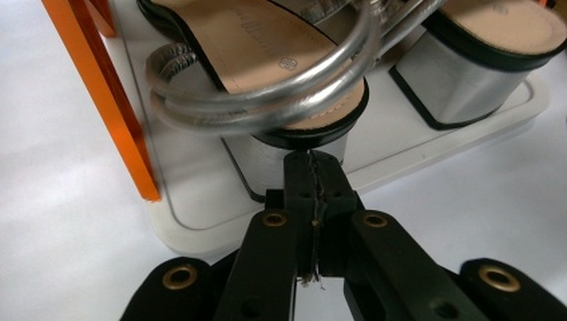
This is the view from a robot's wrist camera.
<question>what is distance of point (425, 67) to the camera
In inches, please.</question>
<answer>5.9</answer>
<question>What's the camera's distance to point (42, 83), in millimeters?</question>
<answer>164</answer>
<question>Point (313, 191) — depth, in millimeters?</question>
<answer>75</answer>
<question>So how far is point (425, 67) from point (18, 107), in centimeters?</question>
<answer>21.8</answer>
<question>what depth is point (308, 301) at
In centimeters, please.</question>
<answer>12.4</answer>
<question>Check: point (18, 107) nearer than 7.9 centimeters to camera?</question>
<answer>no</answer>
